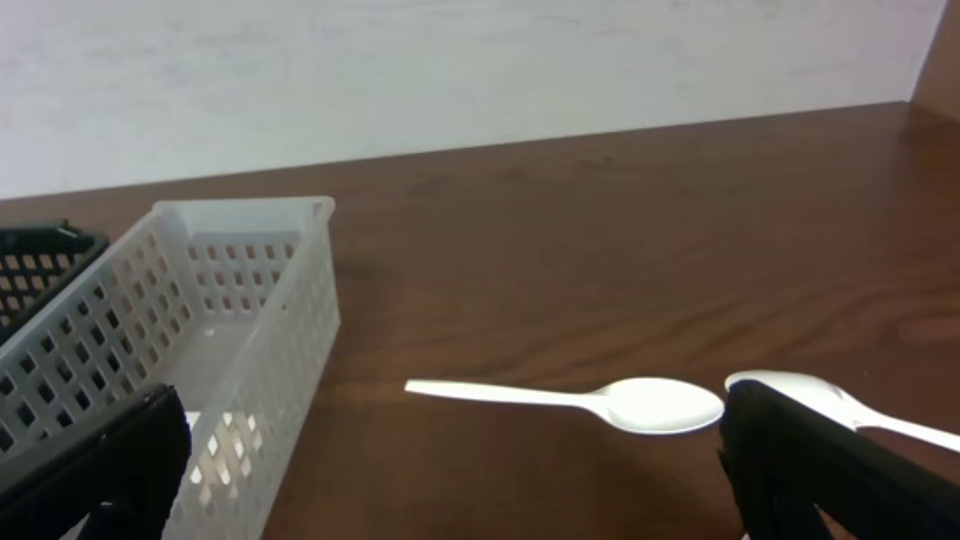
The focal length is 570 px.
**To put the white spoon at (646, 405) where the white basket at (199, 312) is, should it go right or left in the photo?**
left

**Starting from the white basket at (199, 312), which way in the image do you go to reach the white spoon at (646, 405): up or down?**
down

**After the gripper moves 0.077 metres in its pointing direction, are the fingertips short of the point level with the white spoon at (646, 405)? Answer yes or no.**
yes

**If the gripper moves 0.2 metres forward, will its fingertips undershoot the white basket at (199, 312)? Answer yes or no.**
yes

